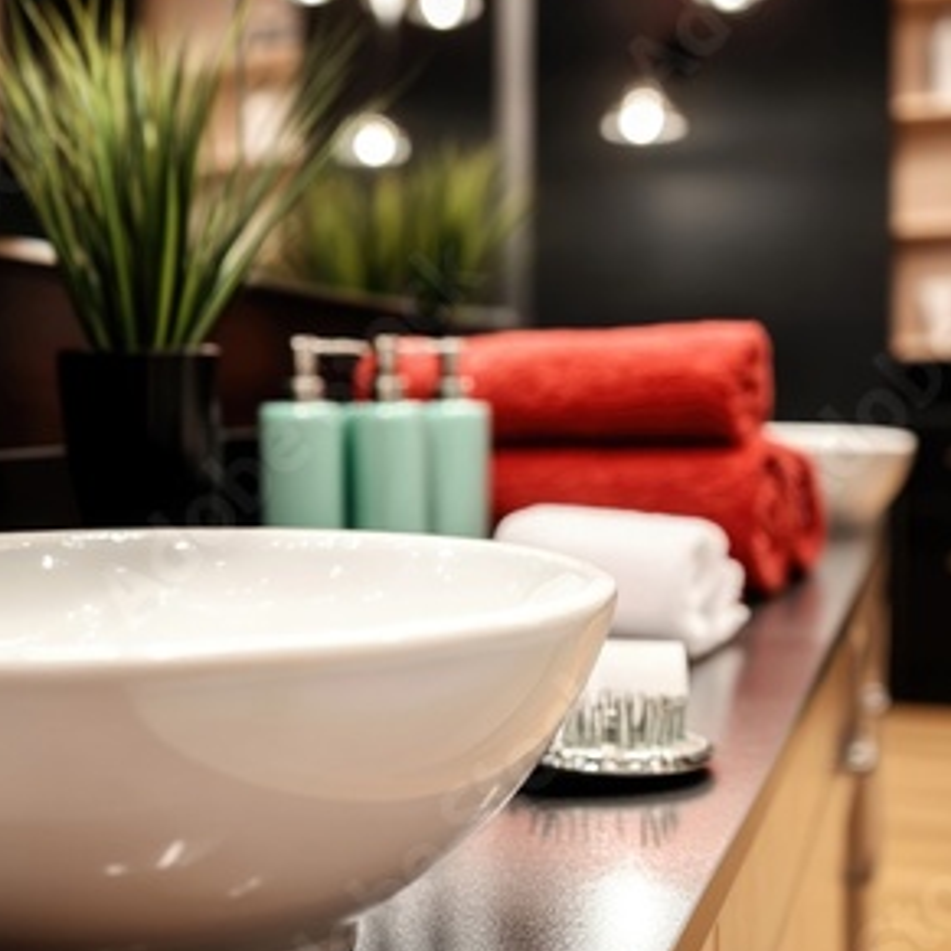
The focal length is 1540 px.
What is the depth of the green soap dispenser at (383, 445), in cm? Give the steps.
Endpoints: (383, 335), (389, 531)
Actual size ≈ 17.4 cm
Apparent size = √((389 - 383)² + (531 - 335)²) = 196 px
Depth = focal length × actual size / apparent size = 1540 × 17.4 / 196 = 136.7 cm
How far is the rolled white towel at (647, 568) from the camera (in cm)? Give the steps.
Endpoints: (494, 537), (748, 608)
Actual size ≈ 21.0 cm
Apparent size = √((748 - 494)² + (608 - 537)²) = 264 px
Depth = focal length × actual size / apparent size = 1540 × 21.0 / 264 = 122.5 cm
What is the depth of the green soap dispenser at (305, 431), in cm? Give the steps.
Endpoints: (307, 335), (299, 527)
Actual size ≈ 16.8 cm
Apparent size = √((307 - 299)² + (527 - 335)²) = 192 px
Depth = focal length × actual size / apparent size = 1540 × 16.8 / 192 = 134.8 cm
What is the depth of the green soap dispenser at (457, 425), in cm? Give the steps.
Endpoints: (458, 340), (457, 536)
Actual size ≈ 17.8 cm
Apparent size = √((458 - 457)² + (536 - 340)²) = 196 px
Depth = focal length × actual size / apparent size = 1540 × 17.8 / 196 = 139.9 cm
